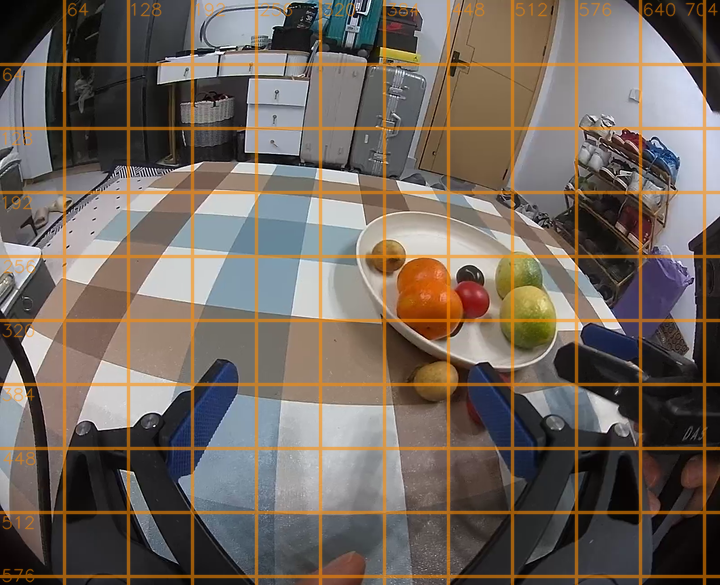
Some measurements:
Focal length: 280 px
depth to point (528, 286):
21.6 cm
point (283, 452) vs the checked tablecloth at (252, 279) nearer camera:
Point (283, 452)
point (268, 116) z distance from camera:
157.5 cm
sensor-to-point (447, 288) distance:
18.6 cm
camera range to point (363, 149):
164.3 cm
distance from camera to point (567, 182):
172.6 cm
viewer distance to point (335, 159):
173.3 cm
